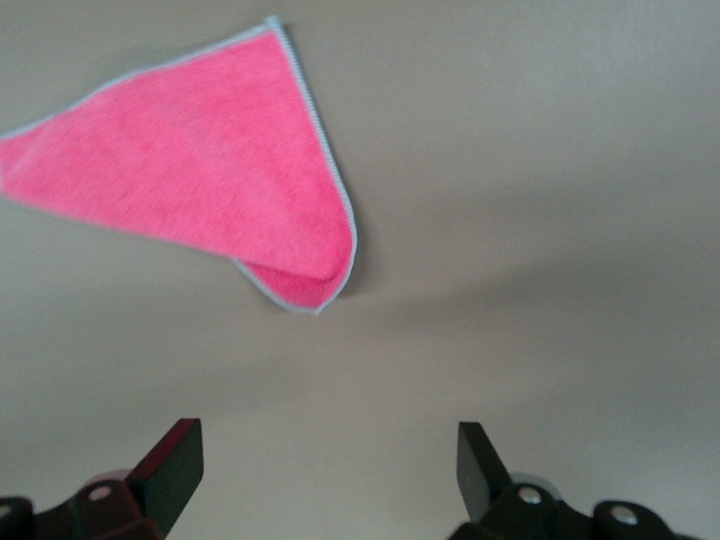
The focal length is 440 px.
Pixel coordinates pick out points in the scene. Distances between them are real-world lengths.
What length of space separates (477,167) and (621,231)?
0.127m

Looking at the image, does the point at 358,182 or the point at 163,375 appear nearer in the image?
the point at 358,182

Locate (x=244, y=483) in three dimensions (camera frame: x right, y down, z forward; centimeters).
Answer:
(-10.7, 19.1, 39.1)

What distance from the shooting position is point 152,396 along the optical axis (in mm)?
369

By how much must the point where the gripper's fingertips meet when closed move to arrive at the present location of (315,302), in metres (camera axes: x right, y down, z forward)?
(-0.026, -0.036, 0.172)

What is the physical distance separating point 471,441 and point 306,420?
0.270 meters

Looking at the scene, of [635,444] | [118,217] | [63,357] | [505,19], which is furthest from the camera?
[635,444]

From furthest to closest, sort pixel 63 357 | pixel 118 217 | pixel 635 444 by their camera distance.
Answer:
1. pixel 635 444
2. pixel 63 357
3. pixel 118 217

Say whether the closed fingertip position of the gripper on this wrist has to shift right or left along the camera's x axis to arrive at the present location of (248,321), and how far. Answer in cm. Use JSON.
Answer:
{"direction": "left", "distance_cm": 8.3}

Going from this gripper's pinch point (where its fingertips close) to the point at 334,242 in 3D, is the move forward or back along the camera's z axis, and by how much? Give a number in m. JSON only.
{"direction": "forward", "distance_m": 0.173}

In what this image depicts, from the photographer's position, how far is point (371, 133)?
322 mm

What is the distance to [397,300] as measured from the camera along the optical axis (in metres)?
0.354

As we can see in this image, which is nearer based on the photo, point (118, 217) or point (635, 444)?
point (118, 217)

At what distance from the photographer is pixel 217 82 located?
31.0cm

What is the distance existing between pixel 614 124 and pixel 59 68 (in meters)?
0.405

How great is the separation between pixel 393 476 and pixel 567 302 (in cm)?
21.6

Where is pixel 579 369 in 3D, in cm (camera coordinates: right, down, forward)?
(18.5, 8.4, 37.0)

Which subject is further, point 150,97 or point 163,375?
point 163,375

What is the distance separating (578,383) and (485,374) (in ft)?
0.270

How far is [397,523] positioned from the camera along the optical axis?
404 millimetres

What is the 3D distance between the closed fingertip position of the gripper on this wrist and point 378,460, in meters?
0.251

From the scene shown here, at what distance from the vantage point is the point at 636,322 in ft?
1.181

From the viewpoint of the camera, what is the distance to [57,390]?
0.366 metres

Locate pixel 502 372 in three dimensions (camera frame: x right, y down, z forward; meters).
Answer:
(0.119, 0.086, 0.370)

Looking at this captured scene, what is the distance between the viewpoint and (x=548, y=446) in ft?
1.270

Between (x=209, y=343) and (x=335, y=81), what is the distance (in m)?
0.229

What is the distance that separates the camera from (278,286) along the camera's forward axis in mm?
342
